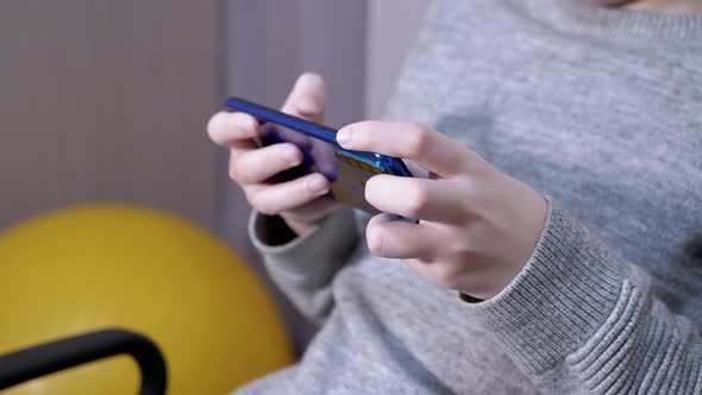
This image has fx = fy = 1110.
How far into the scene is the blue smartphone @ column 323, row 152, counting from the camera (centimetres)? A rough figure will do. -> 73 cm.
